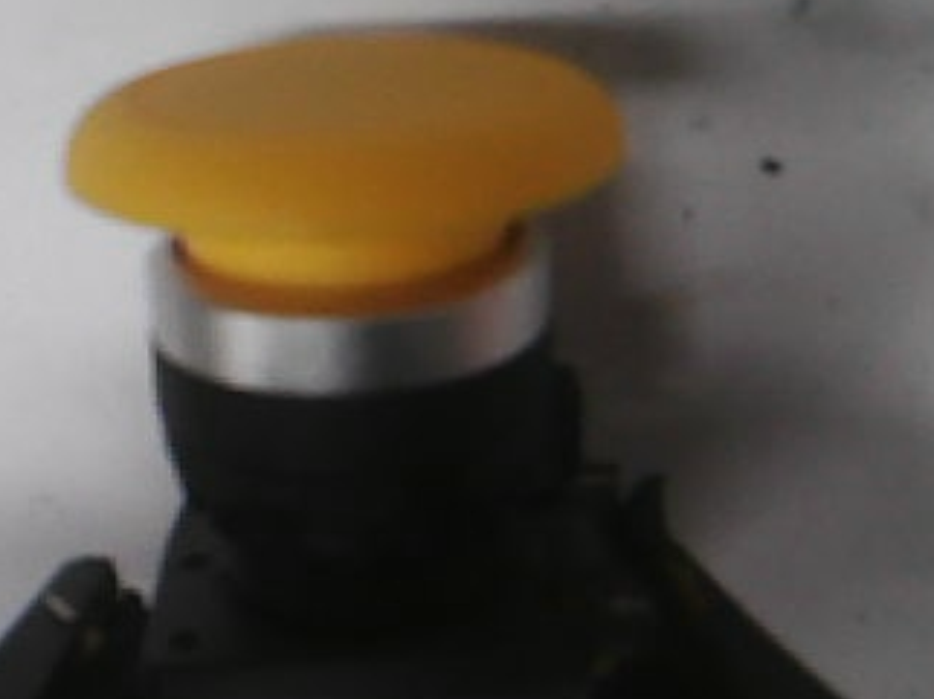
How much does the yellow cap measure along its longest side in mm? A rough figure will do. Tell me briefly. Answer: Around 38 mm long.
